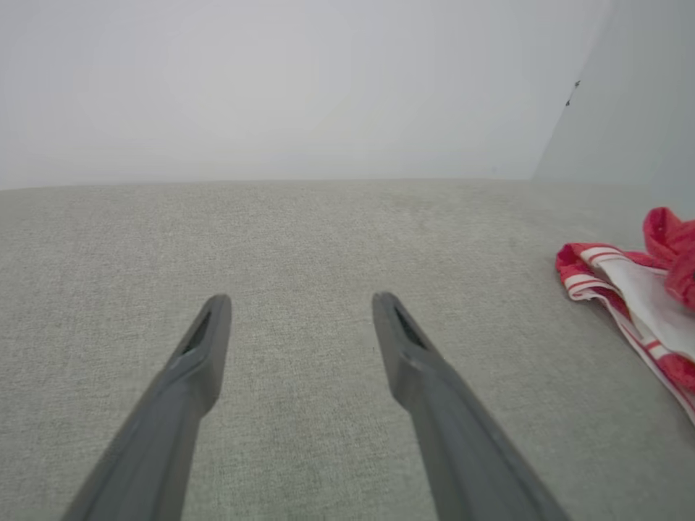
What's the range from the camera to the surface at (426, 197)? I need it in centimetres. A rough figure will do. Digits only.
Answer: 43
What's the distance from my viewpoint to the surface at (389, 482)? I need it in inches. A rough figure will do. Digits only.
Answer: 7
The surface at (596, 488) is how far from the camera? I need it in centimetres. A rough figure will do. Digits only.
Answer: 19
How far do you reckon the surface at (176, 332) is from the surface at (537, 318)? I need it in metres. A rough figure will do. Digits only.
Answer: 0.25
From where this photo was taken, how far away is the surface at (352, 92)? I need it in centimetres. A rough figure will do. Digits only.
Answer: 58
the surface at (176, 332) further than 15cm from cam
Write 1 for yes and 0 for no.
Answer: 1
